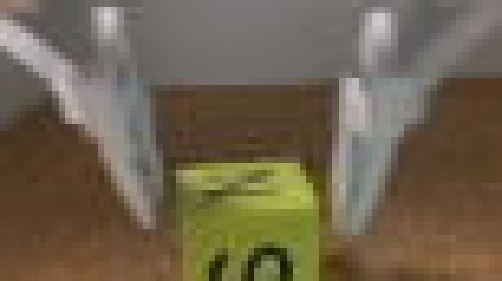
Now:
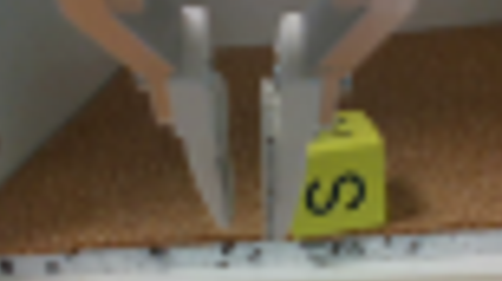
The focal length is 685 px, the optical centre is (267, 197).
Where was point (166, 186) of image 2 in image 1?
[48, 245]
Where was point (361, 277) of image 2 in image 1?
out of view
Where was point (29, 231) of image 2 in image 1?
out of view
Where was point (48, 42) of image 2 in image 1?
out of view
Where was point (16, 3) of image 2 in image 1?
out of view
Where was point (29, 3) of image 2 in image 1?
out of view
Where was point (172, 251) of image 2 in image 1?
out of view
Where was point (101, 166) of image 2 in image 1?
out of view
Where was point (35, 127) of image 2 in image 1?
out of view
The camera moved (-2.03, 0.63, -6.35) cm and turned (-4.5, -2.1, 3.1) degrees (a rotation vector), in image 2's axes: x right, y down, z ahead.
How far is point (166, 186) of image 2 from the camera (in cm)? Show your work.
In image 1: (48, 245)
Lens distortion: small
With the camera's turn undone = (48, 245) rotated by (4.5, 2.1, -3.1) degrees = (77, 202)
Parallax in x = 77 − 166 = -89 px
Pixels from centre = 77 − 267 = -190 px
Depth = (focal length × move right − pixels from centre × move ahead) ÷ parallax = (685 × (-2.03) − (-190) × (-6.35)) ÷ (-89) = (-1390.55 − 1206.5) ÷ (-89) = -2597.05 ÷ (-89) = 29.2 cm
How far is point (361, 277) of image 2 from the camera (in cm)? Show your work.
In image 1: out of view, so can't triangulate
Depth ≈ 24.0 cm
